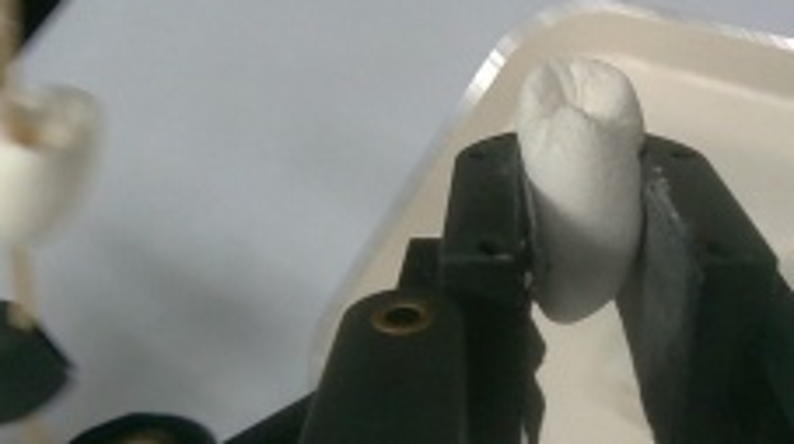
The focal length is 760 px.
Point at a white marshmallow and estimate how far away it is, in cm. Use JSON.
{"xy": [578, 120], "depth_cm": 9.6}
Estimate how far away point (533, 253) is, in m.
0.090
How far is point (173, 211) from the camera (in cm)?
30.8
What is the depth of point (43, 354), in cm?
14.5
